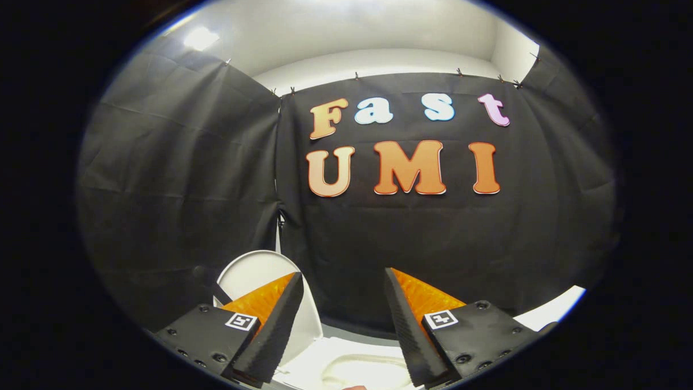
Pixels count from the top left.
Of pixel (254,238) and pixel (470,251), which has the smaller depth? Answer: pixel (470,251)
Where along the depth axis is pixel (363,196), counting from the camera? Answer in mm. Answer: 1009 mm
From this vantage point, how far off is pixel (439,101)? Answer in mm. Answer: 847 mm
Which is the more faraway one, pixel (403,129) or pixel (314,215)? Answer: pixel (314,215)
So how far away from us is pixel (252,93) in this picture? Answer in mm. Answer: 1003 mm
